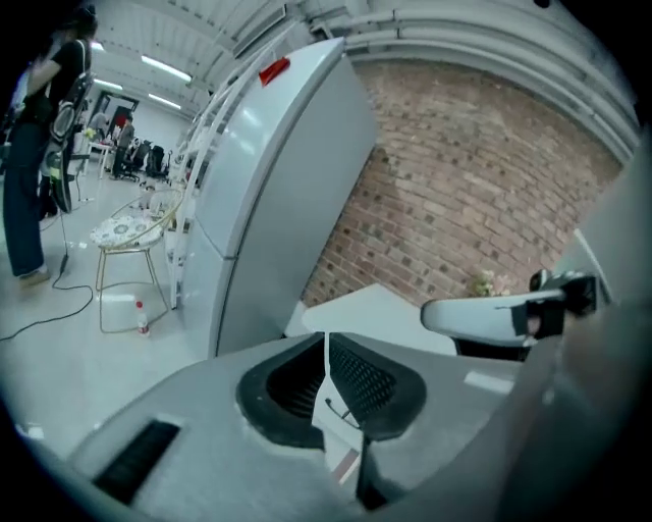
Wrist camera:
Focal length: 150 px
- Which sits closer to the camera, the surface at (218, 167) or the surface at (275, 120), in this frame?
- The surface at (275, 120)
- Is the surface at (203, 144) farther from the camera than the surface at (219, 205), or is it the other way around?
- The surface at (203, 144)
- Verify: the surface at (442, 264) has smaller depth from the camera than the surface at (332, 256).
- Yep
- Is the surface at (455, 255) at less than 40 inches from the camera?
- Yep
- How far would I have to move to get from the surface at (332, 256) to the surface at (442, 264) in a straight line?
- 23.0 inches
